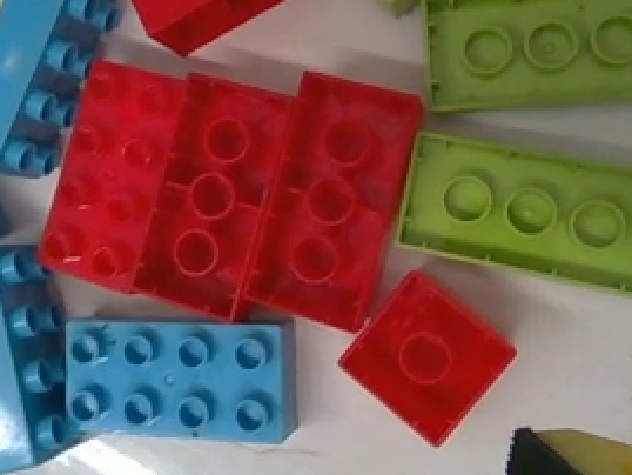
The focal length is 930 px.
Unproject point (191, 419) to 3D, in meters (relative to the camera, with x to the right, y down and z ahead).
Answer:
(-0.035, 0.050, 0.257)

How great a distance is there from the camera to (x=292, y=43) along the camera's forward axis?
0.272 meters

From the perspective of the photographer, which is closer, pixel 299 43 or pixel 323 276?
pixel 323 276

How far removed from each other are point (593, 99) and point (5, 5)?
16.3 centimetres

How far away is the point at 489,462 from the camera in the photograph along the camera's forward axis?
0.263 meters

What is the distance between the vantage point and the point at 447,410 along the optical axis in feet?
0.799

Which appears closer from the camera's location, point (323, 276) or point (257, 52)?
point (323, 276)

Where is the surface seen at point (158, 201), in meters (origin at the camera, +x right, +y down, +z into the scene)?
(-0.044, -0.010, 0.256)

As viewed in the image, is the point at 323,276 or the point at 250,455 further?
the point at 250,455

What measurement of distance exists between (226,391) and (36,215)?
85 millimetres

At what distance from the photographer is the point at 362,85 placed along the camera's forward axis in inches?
9.73

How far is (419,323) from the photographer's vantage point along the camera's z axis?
0.804ft

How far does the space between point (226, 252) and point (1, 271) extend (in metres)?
0.066

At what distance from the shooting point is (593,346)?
25.9 centimetres

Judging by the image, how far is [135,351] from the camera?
260mm

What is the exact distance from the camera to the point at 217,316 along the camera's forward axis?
253 millimetres

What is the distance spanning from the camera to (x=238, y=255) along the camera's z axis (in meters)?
0.255

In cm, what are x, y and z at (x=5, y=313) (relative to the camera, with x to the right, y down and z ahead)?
(-8.8, 2.2, 25.6)

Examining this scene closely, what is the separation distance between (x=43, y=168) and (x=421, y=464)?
0.137 metres

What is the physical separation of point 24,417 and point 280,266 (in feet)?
0.271

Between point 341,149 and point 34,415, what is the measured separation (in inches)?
4.46
